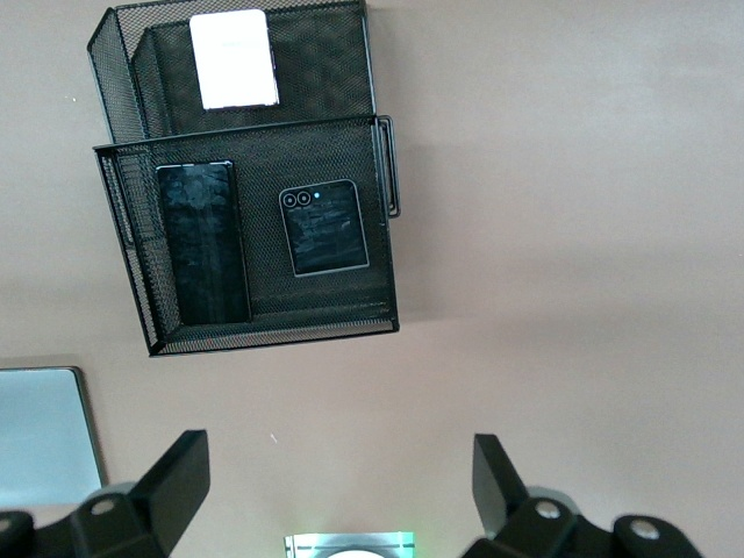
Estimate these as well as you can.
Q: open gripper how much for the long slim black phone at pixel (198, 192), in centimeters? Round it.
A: Approx. 7 cm.
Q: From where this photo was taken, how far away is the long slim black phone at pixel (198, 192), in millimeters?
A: Approx. 412 mm.
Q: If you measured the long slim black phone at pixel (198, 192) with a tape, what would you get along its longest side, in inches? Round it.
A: Approx. 6 in.
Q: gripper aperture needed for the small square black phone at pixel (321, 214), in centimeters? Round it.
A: Approx. 7 cm.
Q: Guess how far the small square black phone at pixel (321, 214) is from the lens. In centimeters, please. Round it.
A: Approx. 42 cm.
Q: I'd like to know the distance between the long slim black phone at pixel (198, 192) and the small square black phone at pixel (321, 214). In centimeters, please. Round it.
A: Approx. 11 cm.
